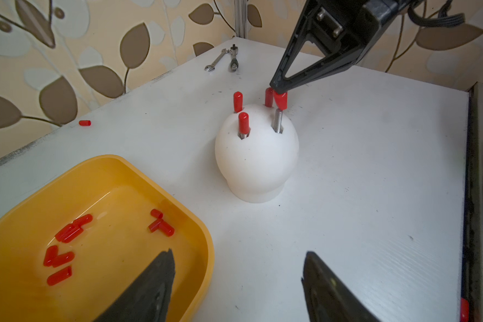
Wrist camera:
Prompt: What about the shallow yellow plastic tray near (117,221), within 10 centimetres of the jaw tips? Format: JSON
Response: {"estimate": false}

Prompt: I need to center on the white rounded dome. Shift left or right? Format: JSON
Response: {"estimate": "right"}

Prompt: How much more forward travel do the fingers need to be level with the white rounded dome? Measure in centimetres. Format: JSON
Response: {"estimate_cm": 12.5}

